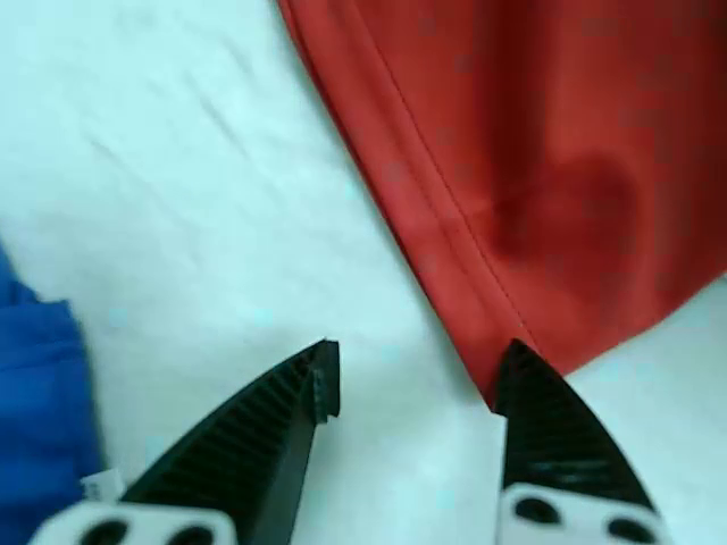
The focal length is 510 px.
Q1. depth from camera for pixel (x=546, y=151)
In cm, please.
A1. It's 13.6 centimeters away.

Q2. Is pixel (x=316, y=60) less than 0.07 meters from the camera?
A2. No

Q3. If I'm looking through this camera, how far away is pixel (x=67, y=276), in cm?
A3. It's 16.7 centimeters away.

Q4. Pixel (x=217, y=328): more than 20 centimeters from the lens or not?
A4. No

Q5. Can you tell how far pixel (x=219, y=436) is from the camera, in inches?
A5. About 3.7 inches.

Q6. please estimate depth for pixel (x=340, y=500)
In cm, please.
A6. 15.1 centimeters from the camera.

